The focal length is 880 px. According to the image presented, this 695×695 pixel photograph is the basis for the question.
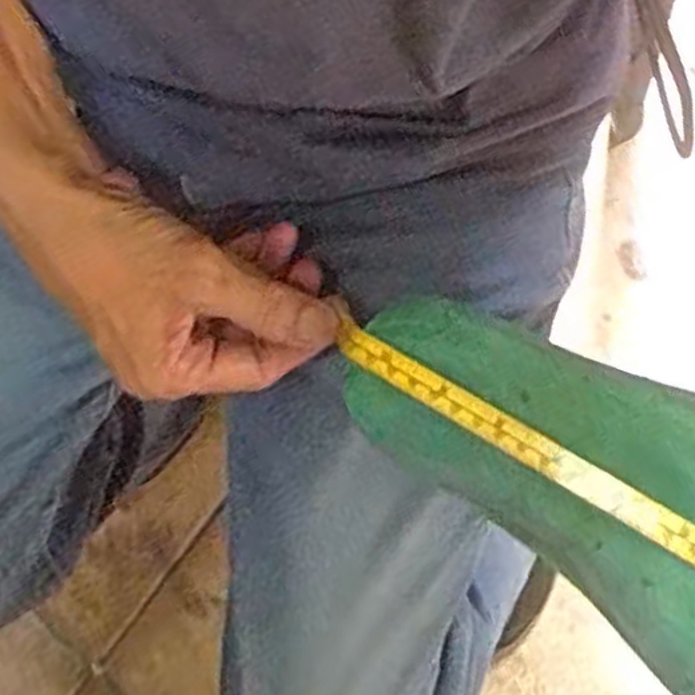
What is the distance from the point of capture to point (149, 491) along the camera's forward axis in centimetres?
98.7

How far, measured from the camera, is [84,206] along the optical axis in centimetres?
35.5

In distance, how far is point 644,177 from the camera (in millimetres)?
927

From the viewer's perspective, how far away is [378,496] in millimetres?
449

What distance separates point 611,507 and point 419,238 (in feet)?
0.496

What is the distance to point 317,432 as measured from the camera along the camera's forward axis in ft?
1.484

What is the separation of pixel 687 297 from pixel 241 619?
62.0 centimetres

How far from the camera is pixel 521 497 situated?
345 millimetres

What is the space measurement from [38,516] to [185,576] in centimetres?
42.0

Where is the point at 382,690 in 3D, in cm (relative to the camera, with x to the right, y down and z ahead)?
(2.1, 16.3, 46.7)

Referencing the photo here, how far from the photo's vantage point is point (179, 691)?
931mm

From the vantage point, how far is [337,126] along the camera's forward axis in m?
0.380

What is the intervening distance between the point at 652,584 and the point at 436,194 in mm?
189

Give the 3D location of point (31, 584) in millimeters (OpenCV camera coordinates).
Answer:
(-184, 135, 584)

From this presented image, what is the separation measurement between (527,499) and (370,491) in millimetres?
120

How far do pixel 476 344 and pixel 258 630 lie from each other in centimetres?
20.4

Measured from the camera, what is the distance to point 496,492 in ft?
1.147

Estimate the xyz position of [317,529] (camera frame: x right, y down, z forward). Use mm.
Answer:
(-11, 84, 452)
